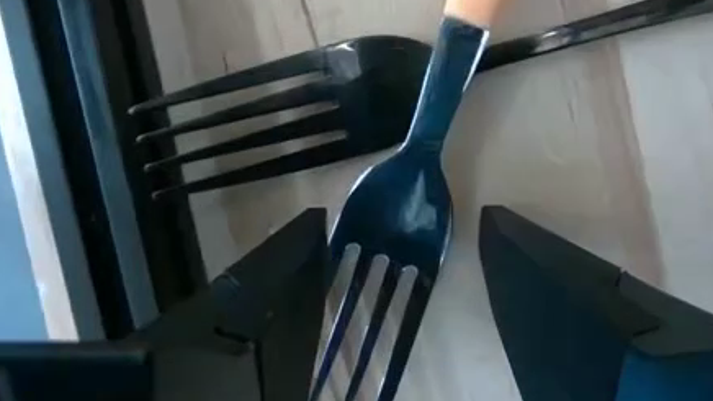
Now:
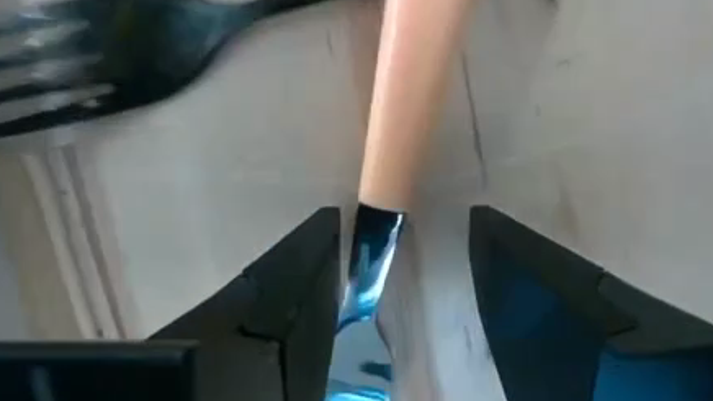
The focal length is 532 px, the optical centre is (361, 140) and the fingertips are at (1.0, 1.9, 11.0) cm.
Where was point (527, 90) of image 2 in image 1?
out of view
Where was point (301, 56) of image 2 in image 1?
[534, 111]
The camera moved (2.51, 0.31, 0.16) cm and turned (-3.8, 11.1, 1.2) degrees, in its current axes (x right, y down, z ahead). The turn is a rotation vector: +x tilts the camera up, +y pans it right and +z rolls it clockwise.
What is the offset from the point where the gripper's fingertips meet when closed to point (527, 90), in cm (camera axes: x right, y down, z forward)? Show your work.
In image 1: out of view, so can't triangulate
Depth by eye ~ 10.4 cm
Right of the camera = (x - centre x) * depth / focal length = (527 - 361) * 10.4 / 532 = 3.2 cm
Down from the camera = (y - centre y) * depth / focal length = (90 - 140) * 10.4 / 532 = -1.0 cm
Offset = (right, down, depth) - fingertips = (3.2, -1.0, 10.4) - (1.0, 1.9, 11.0) = (2.2, -2.9, -0.6) cm
Would the fingertips close on that exact spot? no
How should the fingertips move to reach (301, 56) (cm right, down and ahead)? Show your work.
In image 1: (534, 111)
Lens distortion: small
Without the rotation = (534, 111) rotated by (3.8, -11.1, -1.2) degrees = (425, 75)
Disparity in x = 425 - 301 = 124 px
Pixels from centre = 425 - 361 = 64 px
Depth = (focal length * move right - pixels from centre * move ahead) / disparity = (532 * 2.51 - 64 * 0.16) / 124 = (1335.32 - 10.24) / 124 = 1325.08 / 124 = 10.7 cm
Right of the camera = (x - centre x) * depth / focal length = (301 - 361) * 10.7 / 532 = -1.2 cm
Down from the camera = (y - centre y) * depth / focal length = (56 - 140) * 10.7 / 532 = -1.7 cm
Offset = (right, down, depth) - fingertips = (-1.2, -1.7, 10.7) - (1.0, 1.9, 11.0) = (-2.2, -3.6, -0.3) cm
Would the fingertips close on that exact spot? no
